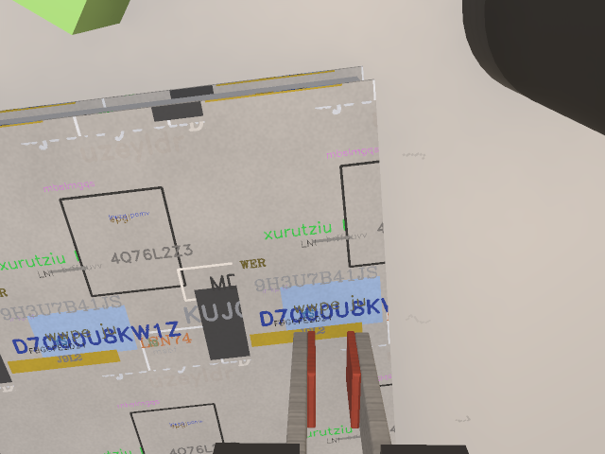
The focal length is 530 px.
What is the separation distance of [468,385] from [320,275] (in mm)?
72

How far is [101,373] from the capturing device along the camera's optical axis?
5.27 inches

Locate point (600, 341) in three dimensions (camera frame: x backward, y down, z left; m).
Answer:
(-0.158, 0.034, -0.088)

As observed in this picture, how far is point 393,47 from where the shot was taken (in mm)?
121

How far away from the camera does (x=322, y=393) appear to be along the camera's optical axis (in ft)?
0.454

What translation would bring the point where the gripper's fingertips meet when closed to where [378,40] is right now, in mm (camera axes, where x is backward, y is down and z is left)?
(4, -72, -11)

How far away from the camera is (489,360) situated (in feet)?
0.523

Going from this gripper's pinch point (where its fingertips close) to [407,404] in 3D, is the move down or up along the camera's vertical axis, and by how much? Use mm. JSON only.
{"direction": "down", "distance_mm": 25}

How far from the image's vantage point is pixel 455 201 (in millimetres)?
138

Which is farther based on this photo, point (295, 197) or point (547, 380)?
point (547, 380)

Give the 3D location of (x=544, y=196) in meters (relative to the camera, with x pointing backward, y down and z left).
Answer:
(-0.138, -0.008, -0.063)

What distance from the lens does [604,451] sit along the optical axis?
177 millimetres

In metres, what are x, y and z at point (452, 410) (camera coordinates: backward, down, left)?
(-0.167, 0.058, -0.047)

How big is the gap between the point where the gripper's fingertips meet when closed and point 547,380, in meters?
0.081

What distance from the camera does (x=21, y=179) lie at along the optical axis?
0.112m

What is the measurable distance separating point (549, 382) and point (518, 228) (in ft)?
0.182

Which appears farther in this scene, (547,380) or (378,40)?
(547,380)

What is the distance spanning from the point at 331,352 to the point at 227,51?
76mm

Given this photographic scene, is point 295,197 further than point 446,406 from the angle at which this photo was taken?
No

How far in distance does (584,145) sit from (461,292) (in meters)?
0.049

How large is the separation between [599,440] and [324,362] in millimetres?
106

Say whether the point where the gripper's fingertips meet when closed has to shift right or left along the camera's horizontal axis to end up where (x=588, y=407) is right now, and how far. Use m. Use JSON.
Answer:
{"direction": "right", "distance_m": 0.084}

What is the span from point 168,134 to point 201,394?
68 mm

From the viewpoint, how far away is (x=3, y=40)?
0.119 meters

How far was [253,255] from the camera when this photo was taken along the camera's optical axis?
12.1 centimetres
